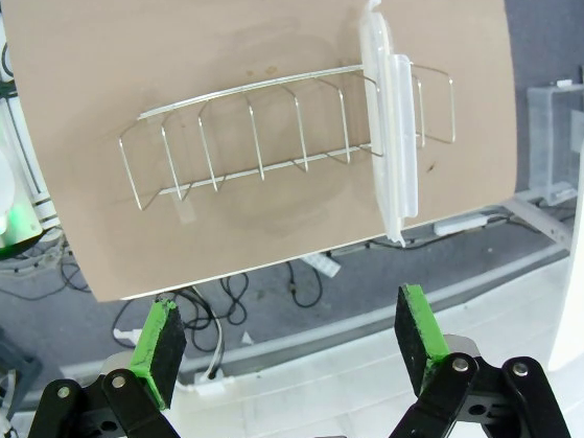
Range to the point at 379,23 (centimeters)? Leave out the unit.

26.6

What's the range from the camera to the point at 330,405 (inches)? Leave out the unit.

60.9

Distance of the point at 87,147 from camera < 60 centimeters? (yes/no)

yes

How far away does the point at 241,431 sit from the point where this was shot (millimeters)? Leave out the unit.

1491

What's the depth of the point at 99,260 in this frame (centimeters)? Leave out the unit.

44.0

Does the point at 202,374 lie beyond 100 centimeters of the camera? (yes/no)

yes

